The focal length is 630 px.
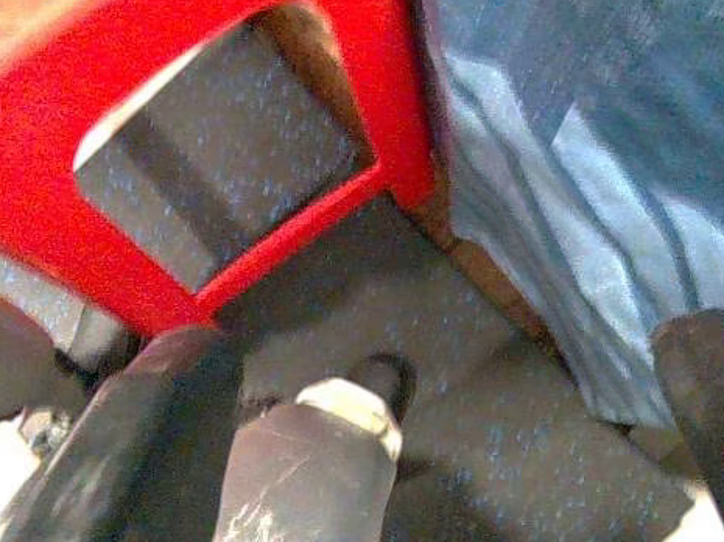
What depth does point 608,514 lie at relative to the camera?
58.6 cm

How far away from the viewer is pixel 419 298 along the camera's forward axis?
634 mm

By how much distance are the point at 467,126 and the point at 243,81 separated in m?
0.381

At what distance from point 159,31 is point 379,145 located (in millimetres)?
237

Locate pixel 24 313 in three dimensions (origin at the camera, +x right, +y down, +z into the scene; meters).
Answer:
(-0.254, 0.033, 0.474)

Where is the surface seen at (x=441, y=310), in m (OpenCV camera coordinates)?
(0.080, 0.041, 0.631)

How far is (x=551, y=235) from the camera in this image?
0.377 m

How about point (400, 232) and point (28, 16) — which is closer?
point (28, 16)

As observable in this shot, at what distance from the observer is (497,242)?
0.492 metres

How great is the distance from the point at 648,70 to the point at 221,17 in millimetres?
196

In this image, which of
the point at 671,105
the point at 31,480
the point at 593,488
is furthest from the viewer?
the point at 593,488

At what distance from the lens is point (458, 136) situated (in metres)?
0.398

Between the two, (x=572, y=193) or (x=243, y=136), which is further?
(x=243, y=136)

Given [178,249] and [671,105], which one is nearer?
[671,105]

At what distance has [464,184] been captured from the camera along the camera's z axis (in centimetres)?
46.4

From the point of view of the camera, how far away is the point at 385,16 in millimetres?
381

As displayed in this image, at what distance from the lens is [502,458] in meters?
0.604

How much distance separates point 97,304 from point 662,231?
1.193ft

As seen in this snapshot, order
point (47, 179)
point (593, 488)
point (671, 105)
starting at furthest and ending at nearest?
point (593, 488) → point (47, 179) → point (671, 105)

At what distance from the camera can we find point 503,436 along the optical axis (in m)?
0.607

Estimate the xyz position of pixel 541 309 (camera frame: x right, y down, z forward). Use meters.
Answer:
(0.146, 0.031, 0.508)

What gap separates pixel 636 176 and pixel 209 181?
0.498 meters

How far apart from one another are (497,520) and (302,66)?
0.505m
